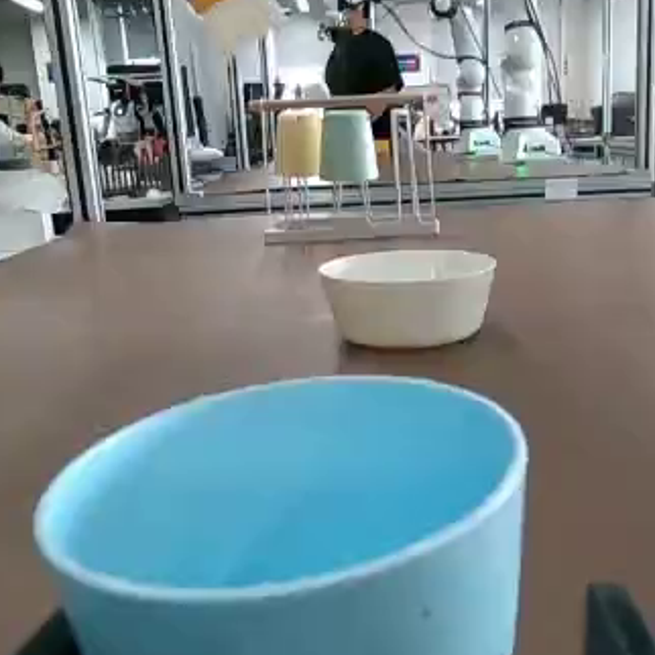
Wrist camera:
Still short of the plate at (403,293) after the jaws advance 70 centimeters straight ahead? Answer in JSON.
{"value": false}
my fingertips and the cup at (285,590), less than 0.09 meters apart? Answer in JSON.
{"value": true}
